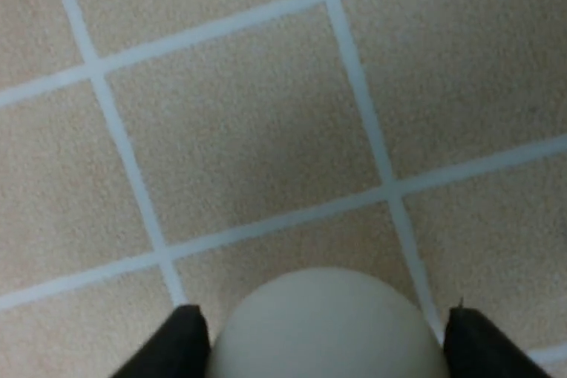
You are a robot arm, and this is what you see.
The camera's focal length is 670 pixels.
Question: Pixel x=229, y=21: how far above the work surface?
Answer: about 0.000 meters

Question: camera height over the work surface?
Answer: about 0.126 meters

